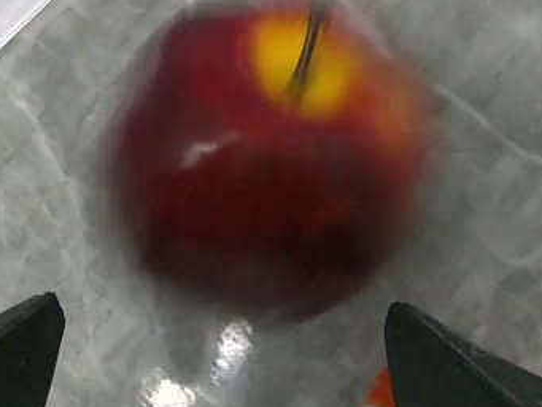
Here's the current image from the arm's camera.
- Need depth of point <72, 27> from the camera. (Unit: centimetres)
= 21.1
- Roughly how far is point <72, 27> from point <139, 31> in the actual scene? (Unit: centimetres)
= 2.4
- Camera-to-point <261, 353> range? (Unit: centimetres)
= 20.1
